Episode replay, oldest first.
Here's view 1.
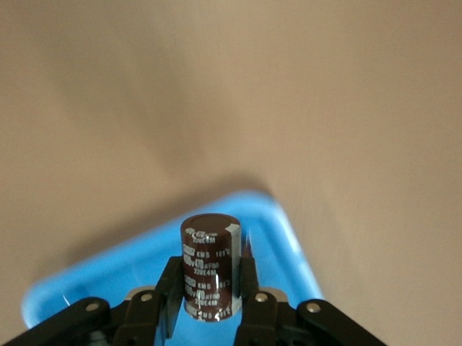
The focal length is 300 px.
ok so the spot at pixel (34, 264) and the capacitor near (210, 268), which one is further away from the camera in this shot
the spot at pixel (34, 264)
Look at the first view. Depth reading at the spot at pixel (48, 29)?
253 millimeters
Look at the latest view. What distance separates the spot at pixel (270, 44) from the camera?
252 millimeters
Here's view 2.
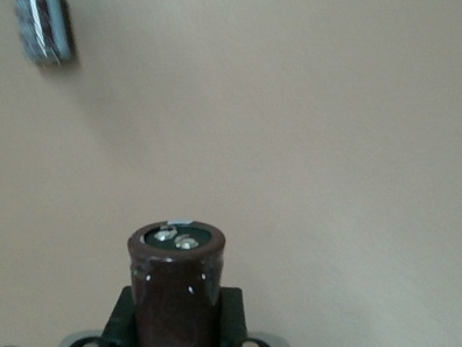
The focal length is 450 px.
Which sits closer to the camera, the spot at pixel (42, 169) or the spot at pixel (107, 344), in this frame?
the spot at pixel (107, 344)
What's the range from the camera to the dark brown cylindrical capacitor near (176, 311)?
129 millimeters
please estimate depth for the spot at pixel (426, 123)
316 millimeters
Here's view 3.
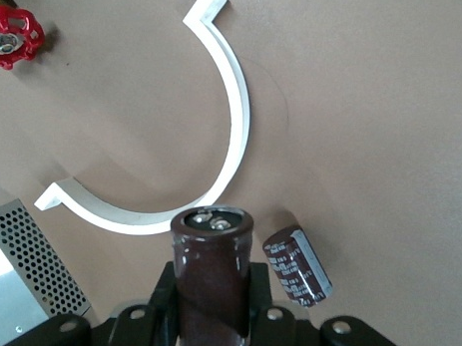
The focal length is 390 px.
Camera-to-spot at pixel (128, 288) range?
318 millimeters
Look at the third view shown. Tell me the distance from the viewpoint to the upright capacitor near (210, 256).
130 millimeters
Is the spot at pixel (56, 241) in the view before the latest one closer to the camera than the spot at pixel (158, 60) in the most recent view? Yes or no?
no
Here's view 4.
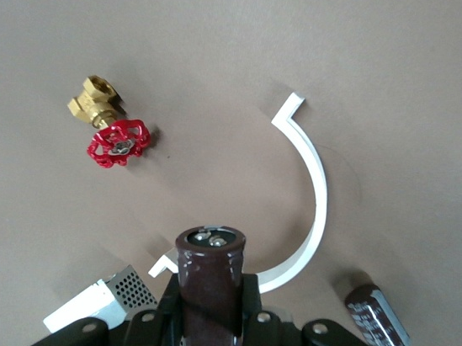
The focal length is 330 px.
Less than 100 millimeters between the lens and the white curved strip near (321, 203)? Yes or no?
no
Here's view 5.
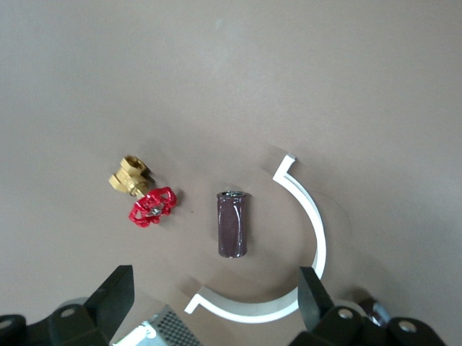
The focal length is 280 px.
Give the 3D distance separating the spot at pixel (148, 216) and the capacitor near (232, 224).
89 millimeters
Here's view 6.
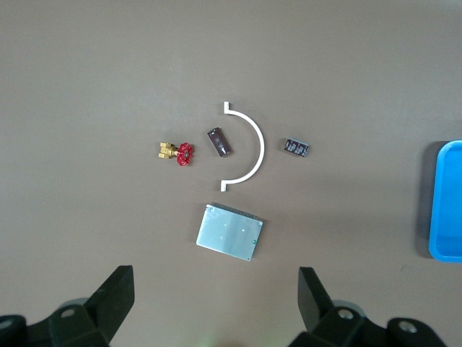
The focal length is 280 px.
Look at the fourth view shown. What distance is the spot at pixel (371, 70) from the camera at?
229 millimeters
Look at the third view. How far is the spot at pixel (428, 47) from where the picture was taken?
221 millimeters
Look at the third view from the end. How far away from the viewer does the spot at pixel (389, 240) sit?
248 millimeters
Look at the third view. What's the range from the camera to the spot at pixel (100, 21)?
261 millimeters
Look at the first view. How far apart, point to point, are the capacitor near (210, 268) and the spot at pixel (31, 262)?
257 millimeters
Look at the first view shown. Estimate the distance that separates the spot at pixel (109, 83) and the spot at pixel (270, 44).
143 millimeters
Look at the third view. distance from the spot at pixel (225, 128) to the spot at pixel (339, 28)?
96 millimeters
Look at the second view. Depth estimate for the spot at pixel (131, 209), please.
322 millimeters
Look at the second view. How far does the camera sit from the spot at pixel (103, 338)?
123 millimeters
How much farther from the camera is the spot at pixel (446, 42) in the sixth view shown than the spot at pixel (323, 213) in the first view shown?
292 millimeters
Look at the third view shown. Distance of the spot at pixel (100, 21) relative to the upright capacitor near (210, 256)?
203 millimeters
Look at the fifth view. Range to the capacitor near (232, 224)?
274 millimeters
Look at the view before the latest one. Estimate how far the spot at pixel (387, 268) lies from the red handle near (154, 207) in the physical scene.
233 millimeters
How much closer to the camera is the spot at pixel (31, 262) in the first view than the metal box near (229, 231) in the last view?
330 millimeters
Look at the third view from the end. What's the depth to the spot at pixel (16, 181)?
346 millimeters
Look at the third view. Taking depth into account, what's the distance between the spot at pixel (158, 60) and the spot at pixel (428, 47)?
171 millimeters
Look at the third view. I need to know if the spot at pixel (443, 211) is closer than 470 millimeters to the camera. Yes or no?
yes
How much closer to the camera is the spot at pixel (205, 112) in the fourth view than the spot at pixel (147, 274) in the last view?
430 millimeters
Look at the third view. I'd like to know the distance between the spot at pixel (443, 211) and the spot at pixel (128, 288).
240 millimeters
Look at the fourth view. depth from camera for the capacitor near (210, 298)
129 millimeters
